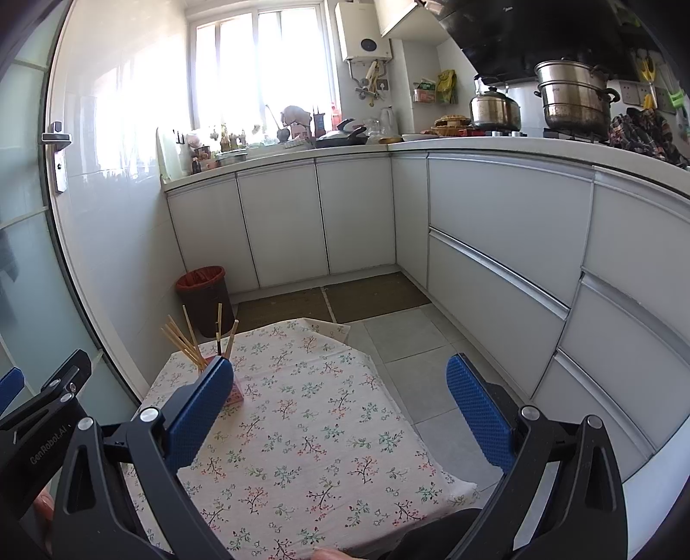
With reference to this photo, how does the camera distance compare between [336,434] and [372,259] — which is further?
[372,259]

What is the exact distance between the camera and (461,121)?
1131mm

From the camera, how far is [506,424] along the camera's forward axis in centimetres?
6.5

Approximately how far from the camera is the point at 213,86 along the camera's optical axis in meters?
1.384

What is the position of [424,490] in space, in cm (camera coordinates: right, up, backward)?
(13.7, -33.9, -32.6)

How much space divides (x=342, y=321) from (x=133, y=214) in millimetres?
1057

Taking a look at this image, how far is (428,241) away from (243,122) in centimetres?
152.2

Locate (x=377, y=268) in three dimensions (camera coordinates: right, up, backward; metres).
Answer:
(0.223, 0.098, -1.587)

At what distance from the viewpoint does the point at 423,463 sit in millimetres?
374

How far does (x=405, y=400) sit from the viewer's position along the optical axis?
2.632 ft

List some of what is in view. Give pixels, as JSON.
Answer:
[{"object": "holder", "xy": [235, 394]}]

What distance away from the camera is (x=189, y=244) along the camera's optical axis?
1.257 meters

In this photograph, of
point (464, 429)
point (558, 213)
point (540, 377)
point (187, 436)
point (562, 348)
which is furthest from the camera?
point (464, 429)

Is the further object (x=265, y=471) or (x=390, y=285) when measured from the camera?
(x=390, y=285)

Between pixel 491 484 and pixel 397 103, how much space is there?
2.099 m

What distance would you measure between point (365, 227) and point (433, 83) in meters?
1.074

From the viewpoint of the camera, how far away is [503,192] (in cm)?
60.6

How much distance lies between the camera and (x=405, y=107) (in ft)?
4.779
